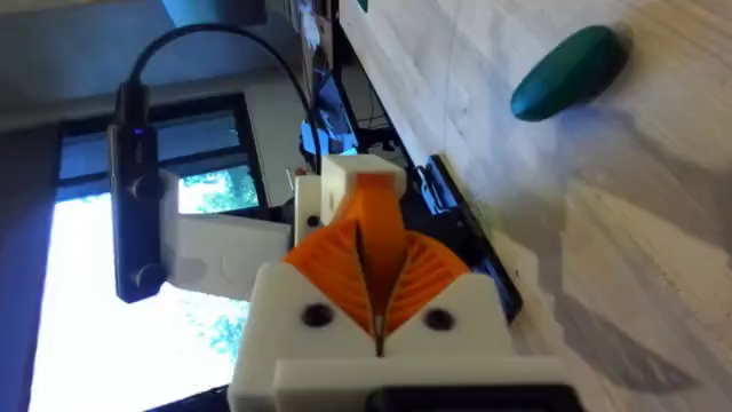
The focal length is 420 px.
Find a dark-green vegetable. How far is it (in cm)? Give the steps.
Pixel: (569, 71)
Edge pixels: (550, 52), (590, 99)
Apparent size = √((590 - 550)² + (99 - 52)²) = 62 px
Actual size ≈ 3.8 cm
Depth = focal length × actual size / apparent size = 420 × 3.8 / 62 = 25.7 cm
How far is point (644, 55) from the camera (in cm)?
21.6
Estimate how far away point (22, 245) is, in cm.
290.3
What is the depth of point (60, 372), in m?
2.671
